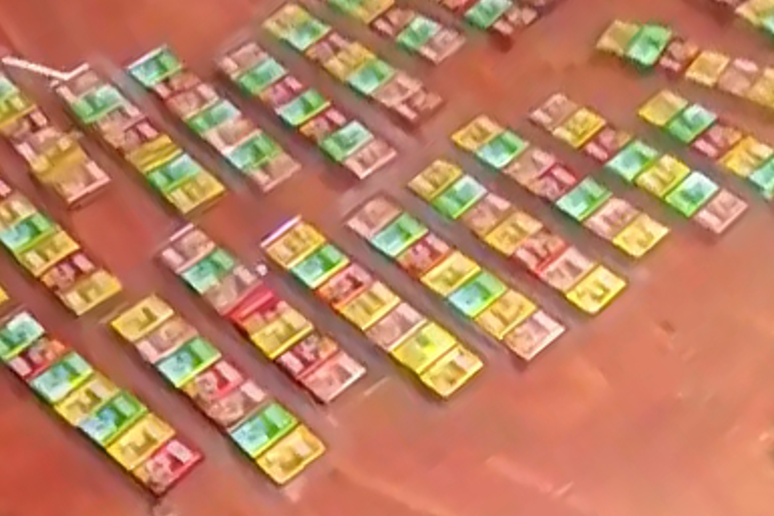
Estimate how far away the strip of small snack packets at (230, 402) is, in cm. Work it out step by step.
Opposite edges: (129, 305), (306, 471)
True size ≈ 10.4 cm
Size in the image = √((306 − 129)² + (471 − 305)²) = 243 px
Focal length ≈ 1130 px
Depth = focal length × true size / size in the image = 1130 × 10.4 / 243 = 48.4 cm
